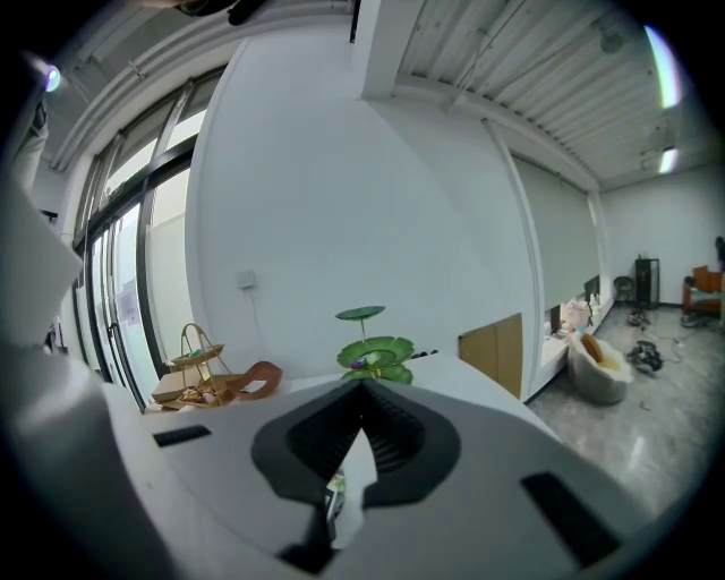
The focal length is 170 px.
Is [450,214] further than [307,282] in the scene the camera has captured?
Yes

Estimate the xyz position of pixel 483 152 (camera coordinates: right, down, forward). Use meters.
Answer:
(0.942, -1.105, 0.957)

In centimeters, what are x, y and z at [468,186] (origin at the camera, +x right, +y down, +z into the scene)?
(69.5, -70.4, 92.5)

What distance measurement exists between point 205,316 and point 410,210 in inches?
49.57

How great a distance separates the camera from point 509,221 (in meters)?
0.983

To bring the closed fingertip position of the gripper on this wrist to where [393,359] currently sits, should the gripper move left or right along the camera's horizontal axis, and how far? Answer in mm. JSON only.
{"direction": "right", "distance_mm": 82}

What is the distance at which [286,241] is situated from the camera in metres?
0.775

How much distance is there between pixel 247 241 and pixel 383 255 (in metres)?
0.697

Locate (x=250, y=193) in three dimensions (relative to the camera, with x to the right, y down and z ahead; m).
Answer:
(-0.601, -0.526, 0.736)

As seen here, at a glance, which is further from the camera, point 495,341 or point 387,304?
point 495,341

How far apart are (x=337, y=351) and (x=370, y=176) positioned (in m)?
0.947

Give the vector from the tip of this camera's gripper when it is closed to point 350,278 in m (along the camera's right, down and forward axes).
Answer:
(-0.058, -0.120, 0.718)

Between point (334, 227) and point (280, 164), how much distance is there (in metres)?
0.490

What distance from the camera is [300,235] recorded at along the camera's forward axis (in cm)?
78.4

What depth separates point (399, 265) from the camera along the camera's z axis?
85.9 centimetres

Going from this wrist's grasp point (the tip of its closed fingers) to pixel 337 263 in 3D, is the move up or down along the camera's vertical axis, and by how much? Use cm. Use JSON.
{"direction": "up", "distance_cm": 19.1}

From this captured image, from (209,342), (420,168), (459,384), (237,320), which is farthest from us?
(420,168)

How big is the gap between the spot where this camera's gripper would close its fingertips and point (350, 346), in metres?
0.411

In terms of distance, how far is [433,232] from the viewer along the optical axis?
88.5 centimetres

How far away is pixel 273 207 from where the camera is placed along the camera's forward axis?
0.759 m

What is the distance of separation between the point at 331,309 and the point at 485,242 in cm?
103.3

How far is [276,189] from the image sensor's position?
0.756 meters

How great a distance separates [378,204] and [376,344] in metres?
0.704

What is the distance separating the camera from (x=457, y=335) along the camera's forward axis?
3.026 ft

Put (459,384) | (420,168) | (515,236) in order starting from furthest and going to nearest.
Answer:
1. (515,236)
2. (420,168)
3. (459,384)

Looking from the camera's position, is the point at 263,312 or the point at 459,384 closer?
the point at 459,384

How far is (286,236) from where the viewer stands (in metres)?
0.774
